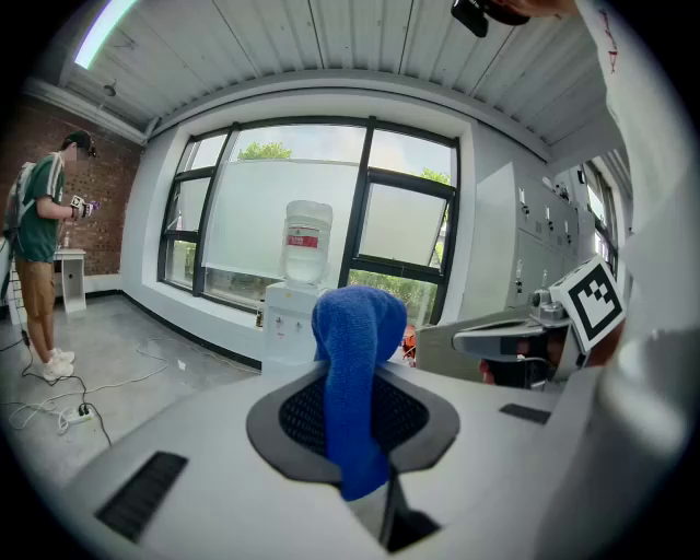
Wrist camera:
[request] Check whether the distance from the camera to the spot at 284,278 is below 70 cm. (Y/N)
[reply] N
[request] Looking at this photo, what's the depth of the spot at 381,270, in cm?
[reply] About 138.6 cm
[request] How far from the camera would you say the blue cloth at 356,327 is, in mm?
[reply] About 88 mm
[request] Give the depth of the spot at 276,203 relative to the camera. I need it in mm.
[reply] About 1435 mm
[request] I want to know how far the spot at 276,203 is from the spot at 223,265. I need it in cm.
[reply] About 86.6 cm
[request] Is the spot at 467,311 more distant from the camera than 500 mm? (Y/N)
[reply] Y
